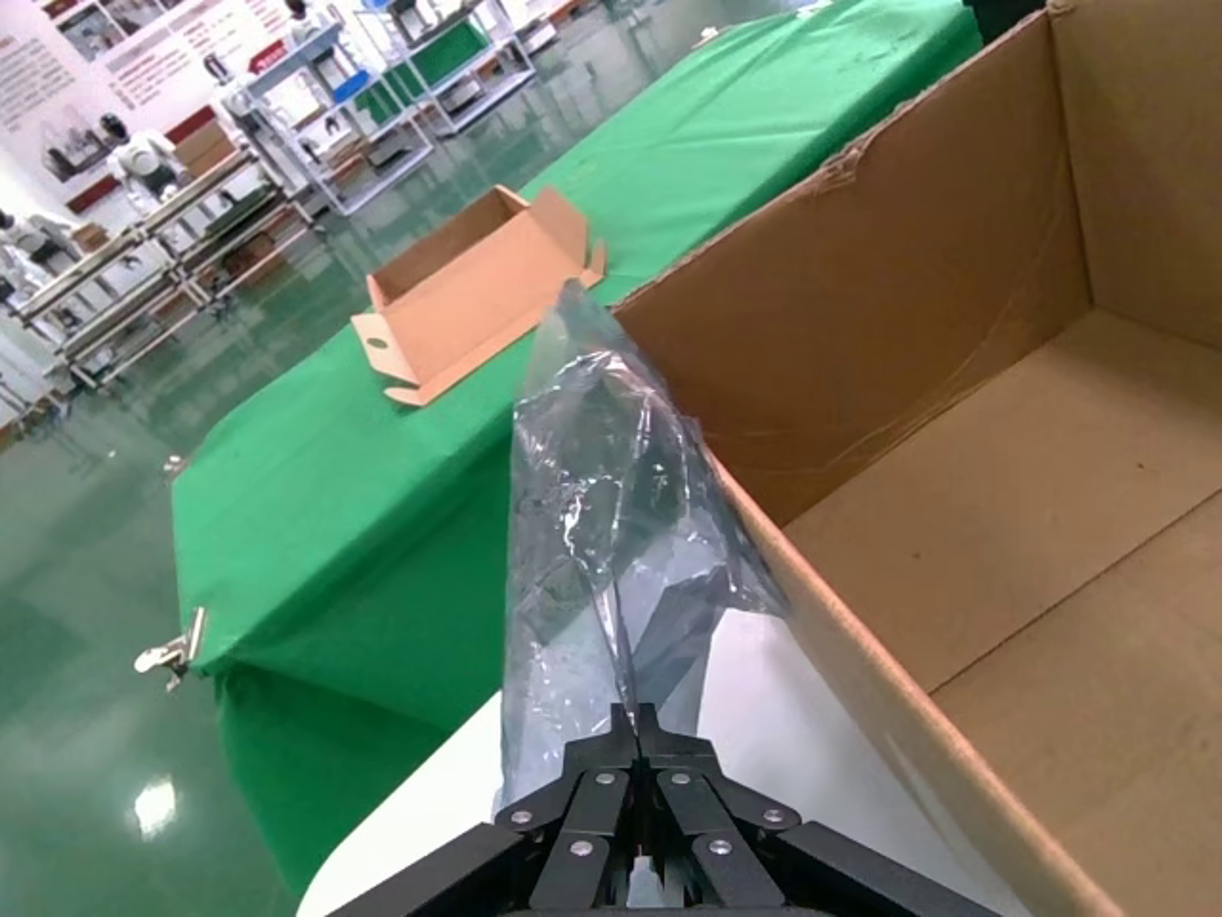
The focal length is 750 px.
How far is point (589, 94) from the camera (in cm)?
553.6
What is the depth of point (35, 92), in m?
6.456
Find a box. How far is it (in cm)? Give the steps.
Pixel: (478, 281)
Endpoints: (369, 360), (577, 212)
Size in the image = √((577 - 369)² + (360 - 212)²) = 255 px
True size ≈ 29.5 cm
Distance from the camera = focal length × true size / size in the image = 750 × 29.5 / 255 = 86.8 cm
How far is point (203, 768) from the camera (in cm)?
189.4
